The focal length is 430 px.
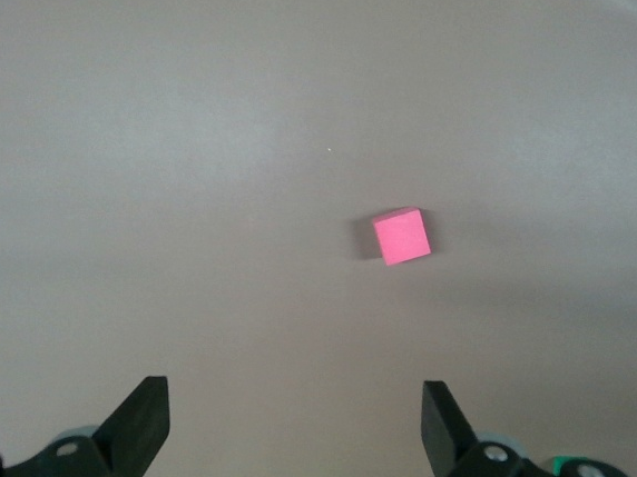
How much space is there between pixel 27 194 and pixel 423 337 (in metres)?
0.63

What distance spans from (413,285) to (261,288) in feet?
0.73

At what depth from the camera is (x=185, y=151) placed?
0.62 meters

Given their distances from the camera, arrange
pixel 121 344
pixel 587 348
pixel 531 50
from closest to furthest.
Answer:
pixel 531 50
pixel 587 348
pixel 121 344

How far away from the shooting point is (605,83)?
1.857 ft

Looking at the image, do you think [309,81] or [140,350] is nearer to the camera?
[309,81]

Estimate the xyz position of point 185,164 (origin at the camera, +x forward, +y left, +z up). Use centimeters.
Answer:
(62.2, 19.1, 10.7)

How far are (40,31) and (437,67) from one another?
55.6cm

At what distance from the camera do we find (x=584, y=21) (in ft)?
1.83

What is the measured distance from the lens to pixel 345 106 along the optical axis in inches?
23.42

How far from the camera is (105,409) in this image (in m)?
0.69

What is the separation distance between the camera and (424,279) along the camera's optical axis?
622 millimetres

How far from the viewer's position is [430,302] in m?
0.63

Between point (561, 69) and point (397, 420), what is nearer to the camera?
point (561, 69)

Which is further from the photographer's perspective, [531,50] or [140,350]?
[140,350]

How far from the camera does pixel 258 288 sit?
0.64 m

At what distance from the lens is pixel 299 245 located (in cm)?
62.7

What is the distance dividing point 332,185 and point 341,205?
1.22 inches

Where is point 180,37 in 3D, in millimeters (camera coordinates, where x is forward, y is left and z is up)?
(597, 190, 279)

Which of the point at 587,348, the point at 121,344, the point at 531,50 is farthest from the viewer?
the point at 121,344

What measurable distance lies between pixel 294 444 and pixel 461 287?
0.36 m

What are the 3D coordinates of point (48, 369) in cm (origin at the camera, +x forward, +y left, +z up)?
(68.5, 43.0, -21.0)

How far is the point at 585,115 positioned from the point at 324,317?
17.94 inches
